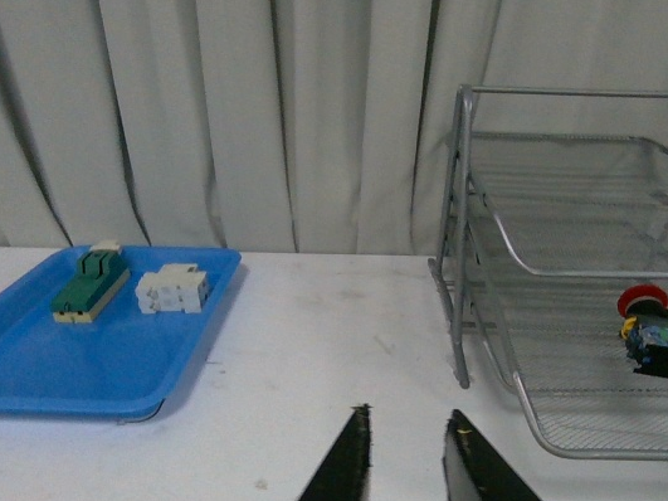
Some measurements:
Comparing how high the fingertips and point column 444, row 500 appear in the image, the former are higher.
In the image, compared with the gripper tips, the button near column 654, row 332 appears higher.
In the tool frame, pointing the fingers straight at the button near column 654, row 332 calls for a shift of 8.3 inches right and 5.2 inches down.
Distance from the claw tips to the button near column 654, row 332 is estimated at 13.2 inches.
